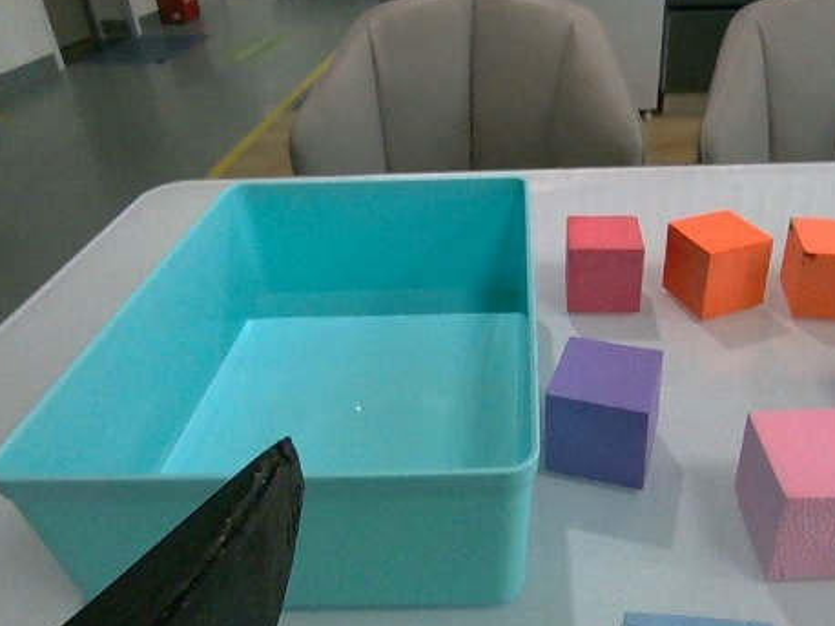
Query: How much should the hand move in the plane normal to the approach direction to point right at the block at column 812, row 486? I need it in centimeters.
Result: 13.3 centimeters right / 18.5 centimeters down.
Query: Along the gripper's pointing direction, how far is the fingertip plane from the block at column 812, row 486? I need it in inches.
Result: 6.6 inches.
